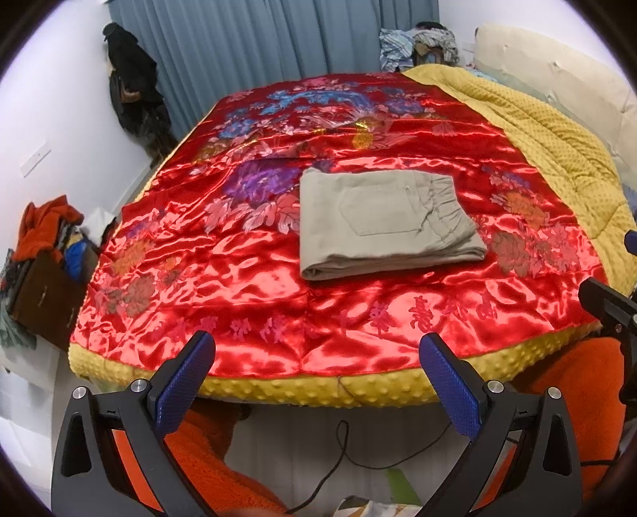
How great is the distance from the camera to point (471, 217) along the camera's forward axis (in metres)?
0.362

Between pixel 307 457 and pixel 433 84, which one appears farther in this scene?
pixel 433 84

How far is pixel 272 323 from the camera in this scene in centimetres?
30.0

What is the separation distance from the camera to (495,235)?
13.12 inches

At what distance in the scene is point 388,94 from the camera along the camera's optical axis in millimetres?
819

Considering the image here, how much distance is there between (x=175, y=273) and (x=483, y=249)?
0.509 metres

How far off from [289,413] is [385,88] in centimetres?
137.7

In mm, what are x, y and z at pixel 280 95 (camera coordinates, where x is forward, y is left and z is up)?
(1006, 192, 847)

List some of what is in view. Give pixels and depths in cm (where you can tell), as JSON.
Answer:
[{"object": "beige pants", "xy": [382, 221], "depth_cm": 34.4}, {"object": "red satin bedspread", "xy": [239, 278], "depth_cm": 35.2}, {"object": "black cable", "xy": [346, 457]}]

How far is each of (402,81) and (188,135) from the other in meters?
1.130

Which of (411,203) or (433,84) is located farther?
(433,84)

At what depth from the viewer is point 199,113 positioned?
1745mm

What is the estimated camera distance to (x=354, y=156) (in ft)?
1.682

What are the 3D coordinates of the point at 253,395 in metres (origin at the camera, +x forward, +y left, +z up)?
(0.255, 0.078, -0.158)

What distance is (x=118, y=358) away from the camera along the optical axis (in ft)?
0.911

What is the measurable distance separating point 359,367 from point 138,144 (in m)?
2.351

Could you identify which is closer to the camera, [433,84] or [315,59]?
[433,84]

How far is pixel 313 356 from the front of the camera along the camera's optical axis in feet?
0.876
